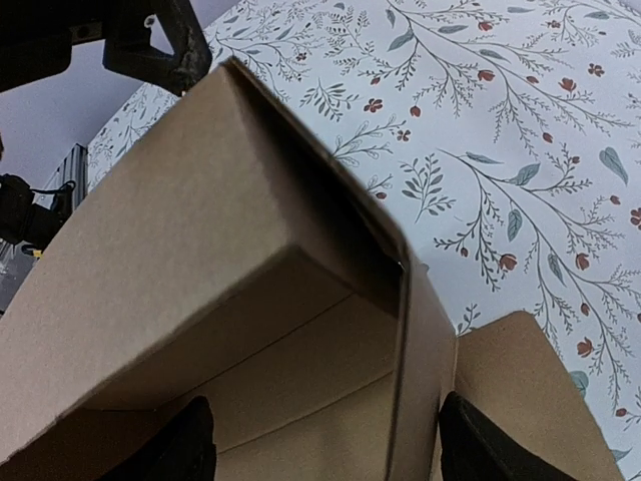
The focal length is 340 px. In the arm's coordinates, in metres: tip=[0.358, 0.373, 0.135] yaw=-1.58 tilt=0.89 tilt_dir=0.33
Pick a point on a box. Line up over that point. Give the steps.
Box: at (238, 276)
Where the gripper would land: (400, 389)
Offset right in the picture ≈ 0.010 m (measured parallel to the ground, though from here the point appears left of the landing spot)
Offset up in the picture ≈ 0.028 m
Picture right, in the arm's axes = (cos(yaw), sin(yaw)) = (cos(-1.58), sin(-1.58)) = (-0.009, -1.000)
Picture up, in the arm's axes = (-sin(yaw), cos(yaw)) = (1.000, -0.009)
Move = offset right × picture right + offset up × picture up = 0.010 × (-0.009, -1.000) + 0.028 × (1.000, -0.009) = (0.028, -0.010) m
New position = tip + move = (0.358, 0.373) + (0.028, -0.010) = (0.386, 0.363) m
Length of the move = √(0.028² + (-0.010)²) = 0.030 m
Lined up before moving (within 0.02 m)? 0.030 ≥ 0.02, so no
